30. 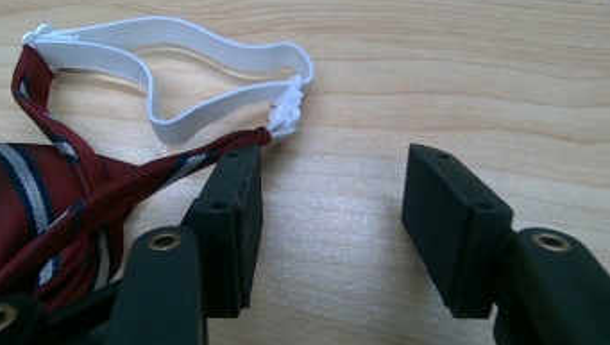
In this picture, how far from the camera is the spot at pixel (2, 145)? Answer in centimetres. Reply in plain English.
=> 11.2 centimetres from the camera.
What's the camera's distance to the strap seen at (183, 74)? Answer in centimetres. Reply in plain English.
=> The strap seen at (183, 74) sits about 13.7 centimetres away.
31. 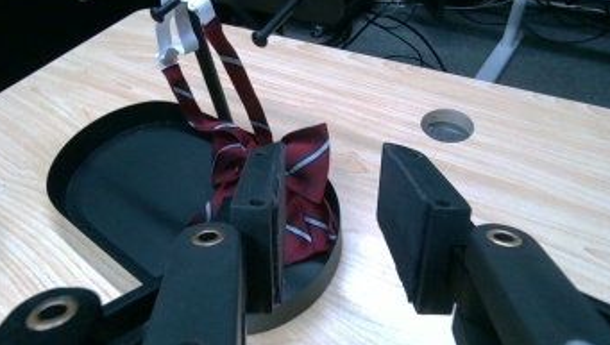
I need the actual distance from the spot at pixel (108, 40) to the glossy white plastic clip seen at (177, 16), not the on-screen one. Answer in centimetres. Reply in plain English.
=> I'd say 44.6 centimetres.
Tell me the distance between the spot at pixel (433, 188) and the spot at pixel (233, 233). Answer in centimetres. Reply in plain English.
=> That's roughly 4.1 centimetres.
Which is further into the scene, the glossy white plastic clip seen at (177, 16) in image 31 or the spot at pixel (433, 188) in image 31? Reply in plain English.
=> My answer is the glossy white plastic clip seen at (177, 16) in image 31.
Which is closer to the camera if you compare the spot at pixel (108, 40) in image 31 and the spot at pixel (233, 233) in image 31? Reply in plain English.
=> The spot at pixel (233, 233) in image 31 is in front.
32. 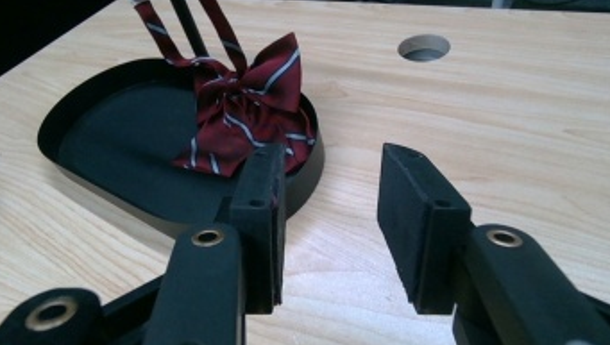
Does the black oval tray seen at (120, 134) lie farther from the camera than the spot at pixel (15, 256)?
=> yes
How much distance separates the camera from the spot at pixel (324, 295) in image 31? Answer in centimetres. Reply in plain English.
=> That's 28.0 centimetres.
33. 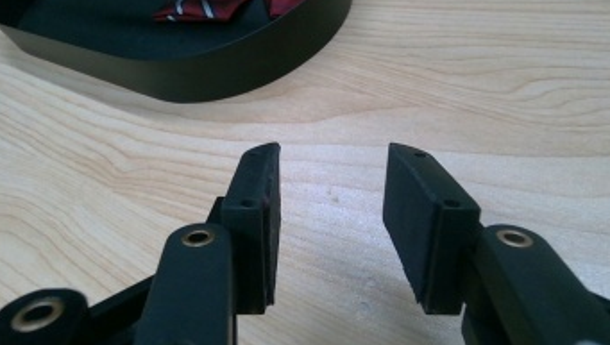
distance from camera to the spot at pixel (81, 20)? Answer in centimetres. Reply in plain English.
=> Depth: 28.6 centimetres.
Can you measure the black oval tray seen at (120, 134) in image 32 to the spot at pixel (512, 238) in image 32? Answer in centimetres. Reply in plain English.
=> Somewhere around 38.7 centimetres.
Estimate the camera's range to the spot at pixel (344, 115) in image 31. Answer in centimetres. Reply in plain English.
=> Close to 41.0 centimetres.
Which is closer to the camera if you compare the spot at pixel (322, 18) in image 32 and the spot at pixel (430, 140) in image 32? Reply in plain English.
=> The spot at pixel (430, 140) in image 32 is in front.
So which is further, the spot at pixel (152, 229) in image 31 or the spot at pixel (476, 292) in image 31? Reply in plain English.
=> Farther: the spot at pixel (152, 229) in image 31
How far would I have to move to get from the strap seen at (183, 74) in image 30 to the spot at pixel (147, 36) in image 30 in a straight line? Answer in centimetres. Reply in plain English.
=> That's roughly 2.1 centimetres.
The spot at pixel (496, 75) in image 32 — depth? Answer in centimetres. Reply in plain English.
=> Maybe 33.4 centimetres.
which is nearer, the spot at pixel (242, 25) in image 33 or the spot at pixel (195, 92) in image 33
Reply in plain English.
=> The spot at pixel (195, 92) in image 33 is closer to the camera.
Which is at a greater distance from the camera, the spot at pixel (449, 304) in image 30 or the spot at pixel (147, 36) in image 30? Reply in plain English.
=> The spot at pixel (147, 36) in image 30 is deeper.
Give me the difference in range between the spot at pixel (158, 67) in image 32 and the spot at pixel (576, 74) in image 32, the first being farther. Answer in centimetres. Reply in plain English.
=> 10.7 centimetres more distance.
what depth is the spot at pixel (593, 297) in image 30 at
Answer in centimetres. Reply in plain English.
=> Its depth is about 5.4 centimetres.
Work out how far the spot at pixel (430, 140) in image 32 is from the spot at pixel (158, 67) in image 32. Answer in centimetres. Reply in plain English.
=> Looks like 30.1 centimetres.
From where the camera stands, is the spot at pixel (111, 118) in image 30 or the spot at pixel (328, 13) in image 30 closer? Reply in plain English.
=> The spot at pixel (111, 118) in image 30 is closer to the camera.
